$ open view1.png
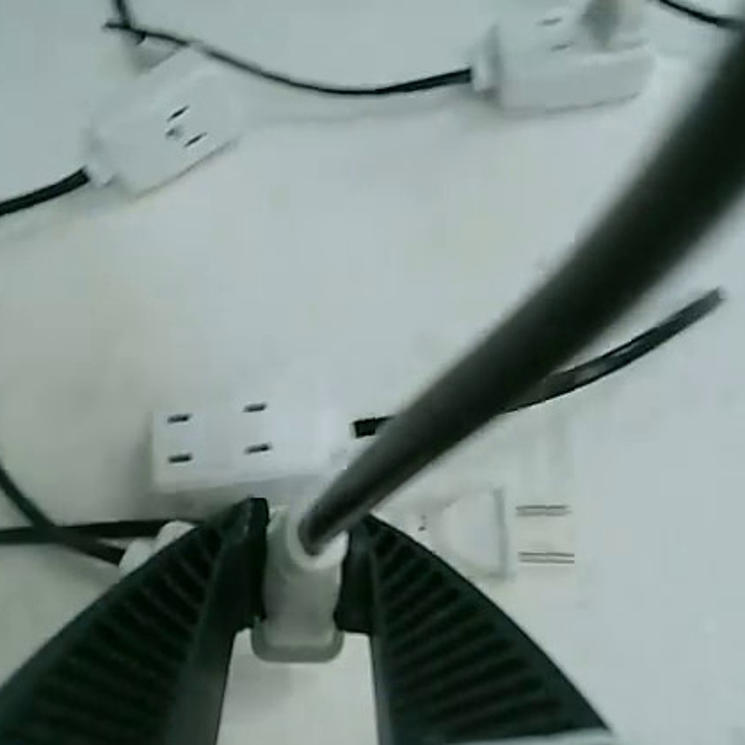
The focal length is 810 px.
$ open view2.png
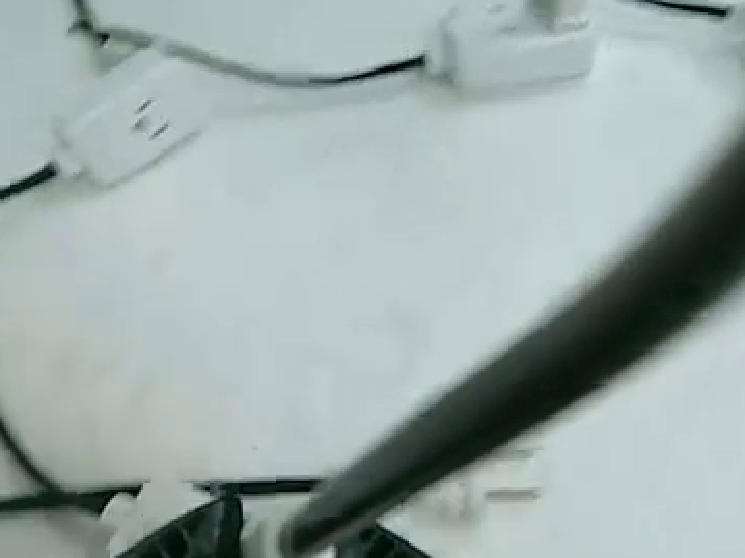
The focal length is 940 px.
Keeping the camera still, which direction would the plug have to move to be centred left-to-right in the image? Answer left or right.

right

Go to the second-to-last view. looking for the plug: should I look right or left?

left

